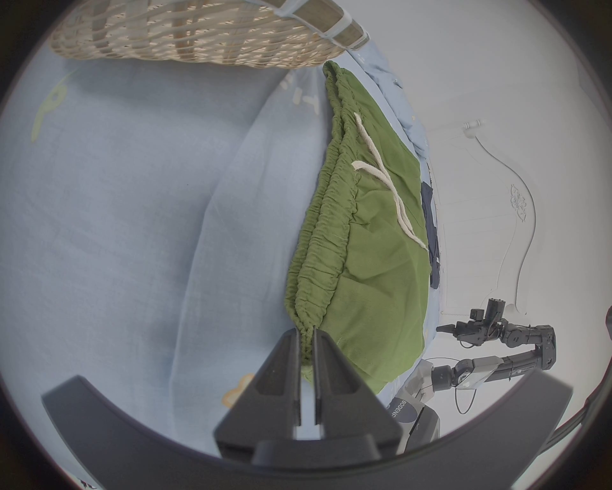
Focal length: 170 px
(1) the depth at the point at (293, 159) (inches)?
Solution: about 5 in
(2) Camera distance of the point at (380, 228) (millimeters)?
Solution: about 137 mm
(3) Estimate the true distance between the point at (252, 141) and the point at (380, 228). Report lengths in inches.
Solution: about 5 in
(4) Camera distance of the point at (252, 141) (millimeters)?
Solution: about 93 mm
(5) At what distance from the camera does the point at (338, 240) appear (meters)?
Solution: about 0.11 m
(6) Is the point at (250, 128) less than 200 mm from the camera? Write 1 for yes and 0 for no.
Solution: 1
